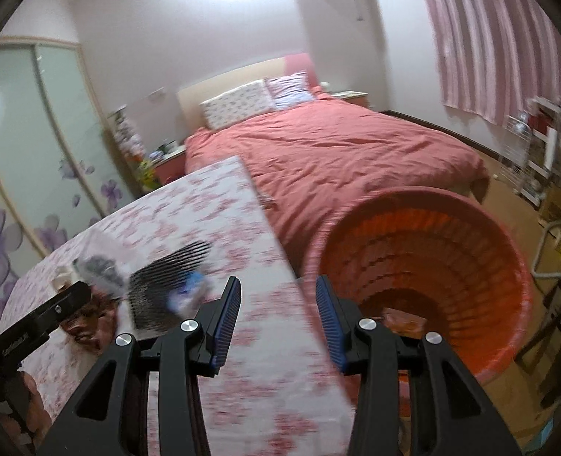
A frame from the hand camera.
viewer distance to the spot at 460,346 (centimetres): 24.7
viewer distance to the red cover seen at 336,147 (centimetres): 103.1
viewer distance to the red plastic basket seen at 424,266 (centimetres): 33.0
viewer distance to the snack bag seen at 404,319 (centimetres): 35.7
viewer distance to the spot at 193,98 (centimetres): 186.4
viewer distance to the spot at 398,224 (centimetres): 31.1
